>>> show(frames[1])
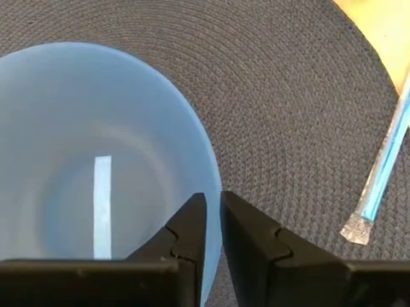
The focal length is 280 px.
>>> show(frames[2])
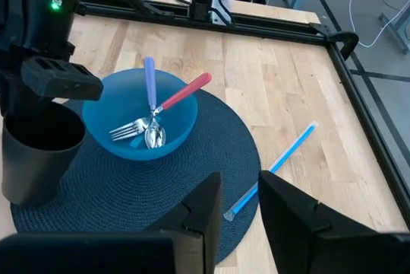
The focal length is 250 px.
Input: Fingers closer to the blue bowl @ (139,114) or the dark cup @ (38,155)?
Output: The dark cup.
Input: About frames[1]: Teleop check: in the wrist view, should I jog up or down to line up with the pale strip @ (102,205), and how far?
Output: 3.9 cm down.
